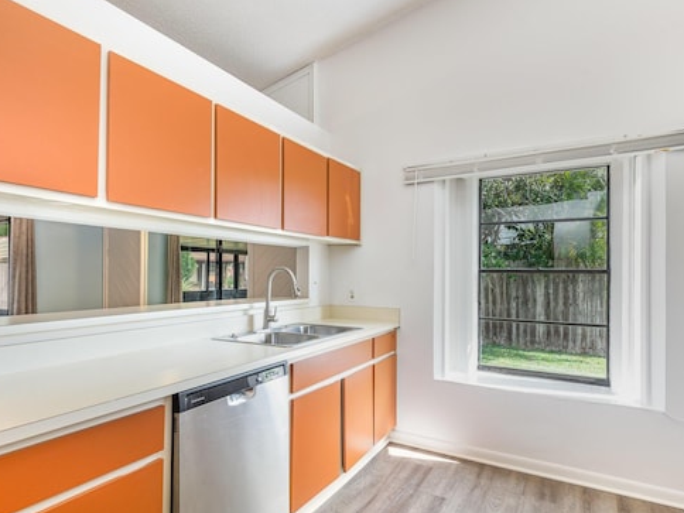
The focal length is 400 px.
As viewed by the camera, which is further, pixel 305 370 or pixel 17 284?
pixel 305 370

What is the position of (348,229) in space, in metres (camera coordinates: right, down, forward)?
(0.05, -0.20, 2.96)

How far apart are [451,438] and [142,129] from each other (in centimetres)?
259

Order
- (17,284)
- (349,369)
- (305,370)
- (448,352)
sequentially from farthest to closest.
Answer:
(448,352), (349,369), (305,370), (17,284)

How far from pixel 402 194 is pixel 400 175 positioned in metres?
0.14

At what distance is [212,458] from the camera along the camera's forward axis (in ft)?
4.61

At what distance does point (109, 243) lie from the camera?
5.97 feet

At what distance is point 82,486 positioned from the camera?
1.06m

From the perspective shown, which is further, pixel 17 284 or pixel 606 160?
pixel 606 160

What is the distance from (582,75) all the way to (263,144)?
6.39 ft

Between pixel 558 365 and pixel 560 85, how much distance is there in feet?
5.94

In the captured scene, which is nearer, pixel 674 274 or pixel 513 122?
pixel 674 274

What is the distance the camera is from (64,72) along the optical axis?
1.34 meters

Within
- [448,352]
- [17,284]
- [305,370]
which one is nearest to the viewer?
[17,284]

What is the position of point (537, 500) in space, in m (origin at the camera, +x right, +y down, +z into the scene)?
(1.07, 1.34, 2.15)

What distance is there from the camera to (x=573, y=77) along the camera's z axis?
245cm

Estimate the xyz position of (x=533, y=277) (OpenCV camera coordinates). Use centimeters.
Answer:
(133, 15, 277)

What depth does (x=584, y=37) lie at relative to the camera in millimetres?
2431

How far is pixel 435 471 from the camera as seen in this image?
2474 millimetres

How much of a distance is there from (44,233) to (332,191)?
1.68 m

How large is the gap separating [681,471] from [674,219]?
1.34 m

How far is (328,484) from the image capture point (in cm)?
210

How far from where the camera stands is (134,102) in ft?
5.12
